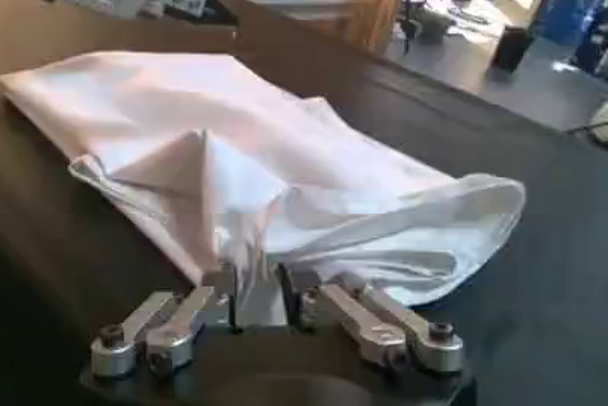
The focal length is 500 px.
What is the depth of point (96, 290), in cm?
21.9
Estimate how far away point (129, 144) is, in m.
0.296
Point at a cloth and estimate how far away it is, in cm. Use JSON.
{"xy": [230, 164], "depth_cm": 25.8}
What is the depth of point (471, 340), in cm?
24.2
